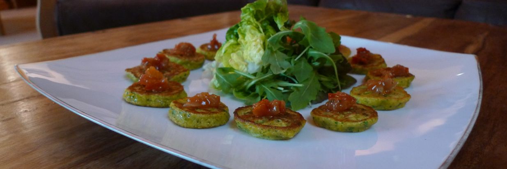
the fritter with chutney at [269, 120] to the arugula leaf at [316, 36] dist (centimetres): 12.5
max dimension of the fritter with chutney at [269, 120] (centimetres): 5.5
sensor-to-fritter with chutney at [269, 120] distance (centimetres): 45.5
